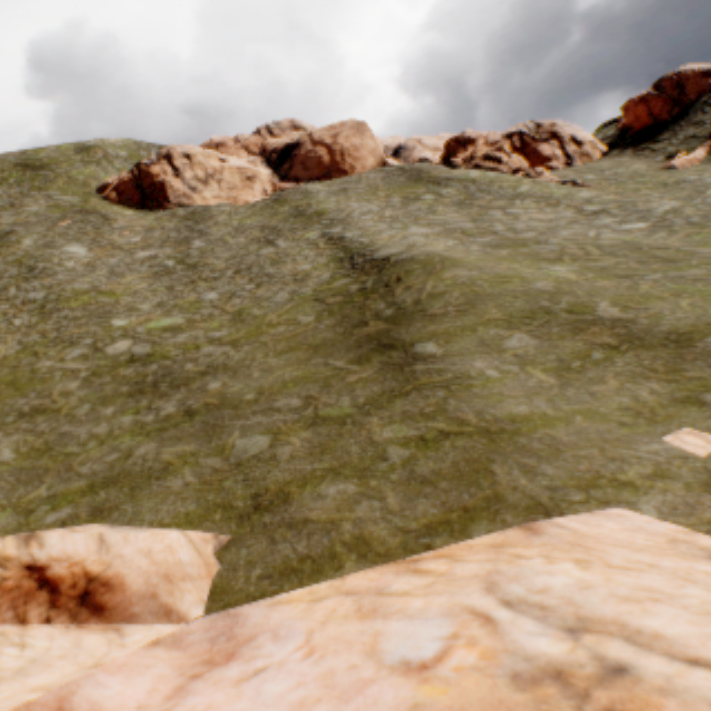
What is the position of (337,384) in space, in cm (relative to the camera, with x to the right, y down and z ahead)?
(-69, 85, 2234)

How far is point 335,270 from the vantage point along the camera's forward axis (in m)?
34.0

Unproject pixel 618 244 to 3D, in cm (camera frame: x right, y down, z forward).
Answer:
(1105, -491, 3232)

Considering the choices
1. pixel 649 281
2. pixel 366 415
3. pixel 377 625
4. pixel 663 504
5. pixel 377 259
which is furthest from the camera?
pixel 377 259

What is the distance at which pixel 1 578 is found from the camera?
41.1 ft

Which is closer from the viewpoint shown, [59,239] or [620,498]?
[620,498]

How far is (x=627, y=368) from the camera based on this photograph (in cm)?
2004

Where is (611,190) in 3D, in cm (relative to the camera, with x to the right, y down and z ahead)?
(1533, -1026, 4572)

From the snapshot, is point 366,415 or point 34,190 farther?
point 34,190

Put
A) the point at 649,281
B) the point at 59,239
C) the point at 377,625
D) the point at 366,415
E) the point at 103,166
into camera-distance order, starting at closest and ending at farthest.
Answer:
the point at 377,625 < the point at 366,415 < the point at 649,281 < the point at 59,239 < the point at 103,166

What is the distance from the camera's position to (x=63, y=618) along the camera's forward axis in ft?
41.8

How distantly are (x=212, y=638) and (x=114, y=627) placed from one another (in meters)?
9.53

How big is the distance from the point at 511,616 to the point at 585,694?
0.94m

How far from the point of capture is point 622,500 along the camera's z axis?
565 inches

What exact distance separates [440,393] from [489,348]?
341 cm

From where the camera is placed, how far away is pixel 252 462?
19001 millimetres

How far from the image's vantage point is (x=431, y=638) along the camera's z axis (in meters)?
4.25

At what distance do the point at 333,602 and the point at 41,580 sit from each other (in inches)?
391

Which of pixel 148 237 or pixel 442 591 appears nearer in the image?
pixel 442 591

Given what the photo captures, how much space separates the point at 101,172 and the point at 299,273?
44.9 m

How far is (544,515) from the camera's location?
14.1 metres

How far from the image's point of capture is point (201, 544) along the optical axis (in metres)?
15.3

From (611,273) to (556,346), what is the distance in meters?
7.55
